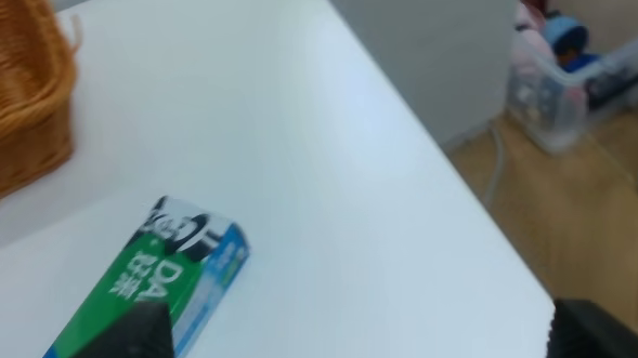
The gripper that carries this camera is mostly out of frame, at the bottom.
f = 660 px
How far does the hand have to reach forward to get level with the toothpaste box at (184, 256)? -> 10.9in
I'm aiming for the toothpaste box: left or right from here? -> Left
